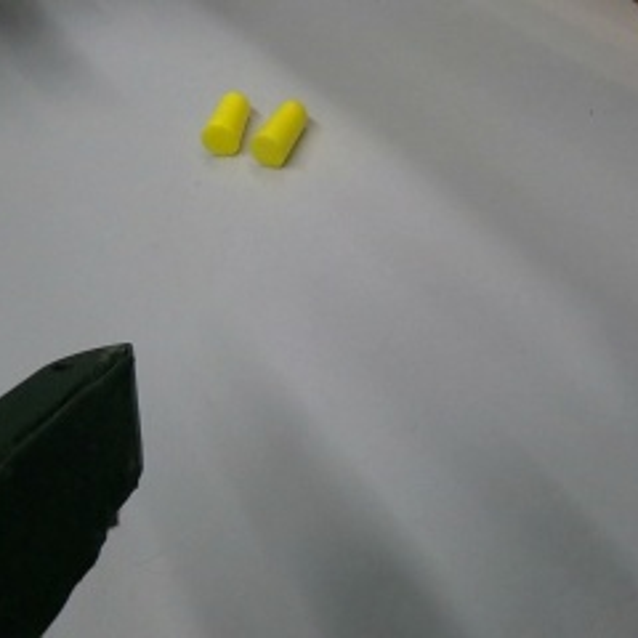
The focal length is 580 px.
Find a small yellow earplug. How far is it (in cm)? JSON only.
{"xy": [272, 142], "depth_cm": 18.6}
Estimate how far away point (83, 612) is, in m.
0.123
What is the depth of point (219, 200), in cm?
18.8
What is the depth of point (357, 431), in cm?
13.8
